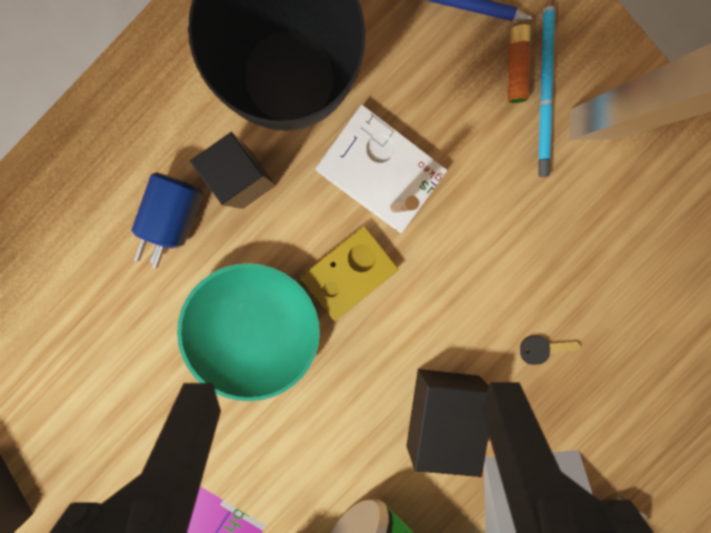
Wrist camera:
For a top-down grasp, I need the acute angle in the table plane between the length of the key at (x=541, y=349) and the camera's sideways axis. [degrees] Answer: 3°
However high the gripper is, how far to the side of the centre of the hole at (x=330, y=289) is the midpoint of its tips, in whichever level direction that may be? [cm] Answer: 0.7 cm
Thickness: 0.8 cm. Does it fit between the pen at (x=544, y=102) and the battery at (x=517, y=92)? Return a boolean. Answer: true
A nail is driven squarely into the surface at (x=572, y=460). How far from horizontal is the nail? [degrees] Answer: 53°
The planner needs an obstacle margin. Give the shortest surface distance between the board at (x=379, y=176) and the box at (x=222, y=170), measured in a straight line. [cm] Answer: 3.1 cm
